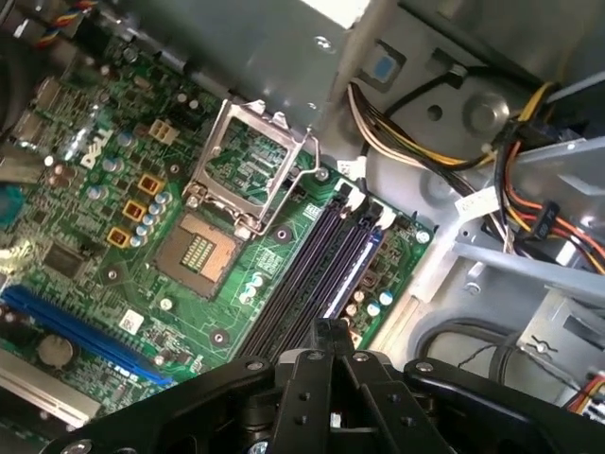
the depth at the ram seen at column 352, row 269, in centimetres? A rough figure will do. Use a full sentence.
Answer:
Along the camera's viewing axis, the ram seen at column 352, row 269 is 22 centimetres out.
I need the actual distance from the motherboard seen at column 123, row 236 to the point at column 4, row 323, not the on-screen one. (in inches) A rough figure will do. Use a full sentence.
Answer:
A string stretched from the motherboard seen at column 123, row 236 to the point at column 4, row 323 would measure 4 inches.
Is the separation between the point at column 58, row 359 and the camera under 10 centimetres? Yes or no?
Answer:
no
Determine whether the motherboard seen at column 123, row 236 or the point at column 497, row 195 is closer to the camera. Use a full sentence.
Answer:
The motherboard seen at column 123, row 236 and the point at column 497, row 195 differ in depth, and the closer of them is the point at column 497, row 195.
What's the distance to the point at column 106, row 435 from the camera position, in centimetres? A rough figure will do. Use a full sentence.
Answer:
Measured from the camera, the point at column 106, row 435 is 8 centimetres away.
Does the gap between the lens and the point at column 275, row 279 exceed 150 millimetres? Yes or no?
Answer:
yes
